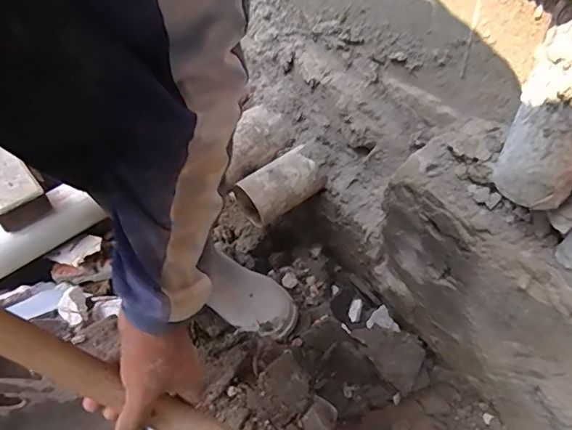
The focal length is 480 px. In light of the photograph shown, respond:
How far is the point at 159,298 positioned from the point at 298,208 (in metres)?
0.65

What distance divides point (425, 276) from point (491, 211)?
18.4cm

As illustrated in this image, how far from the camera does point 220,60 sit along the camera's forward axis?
0.33m

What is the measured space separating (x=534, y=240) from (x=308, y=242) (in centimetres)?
49.6

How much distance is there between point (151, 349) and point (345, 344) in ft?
1.47

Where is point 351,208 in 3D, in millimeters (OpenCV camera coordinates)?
(115, -11, 837)

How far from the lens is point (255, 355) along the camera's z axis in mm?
642

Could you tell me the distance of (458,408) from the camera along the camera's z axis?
0.79 metres

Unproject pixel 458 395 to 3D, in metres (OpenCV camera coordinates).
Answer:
(0.288, 0.301, 0.799)

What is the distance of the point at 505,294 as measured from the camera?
1.965 feet

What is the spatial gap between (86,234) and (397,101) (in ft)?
2.61

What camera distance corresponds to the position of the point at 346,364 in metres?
0.78

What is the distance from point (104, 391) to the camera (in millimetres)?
413

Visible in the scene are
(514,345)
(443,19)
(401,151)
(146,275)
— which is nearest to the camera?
(146,275)

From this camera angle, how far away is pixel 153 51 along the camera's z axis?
1.005ft

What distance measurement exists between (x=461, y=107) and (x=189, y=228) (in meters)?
0.42

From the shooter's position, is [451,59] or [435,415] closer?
[451,59]

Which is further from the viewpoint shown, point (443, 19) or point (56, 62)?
point (443, 19)

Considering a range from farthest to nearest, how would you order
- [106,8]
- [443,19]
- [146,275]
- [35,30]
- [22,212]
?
[22,212]
[443,19]
[35,30]
[146,275]
[106,8]

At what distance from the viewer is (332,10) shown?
717 millimetres

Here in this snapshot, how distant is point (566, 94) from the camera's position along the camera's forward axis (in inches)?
15.48

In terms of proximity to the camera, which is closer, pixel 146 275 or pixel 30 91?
pixel 146 275

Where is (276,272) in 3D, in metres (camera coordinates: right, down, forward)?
(-0.019, 0.109, 0.913)
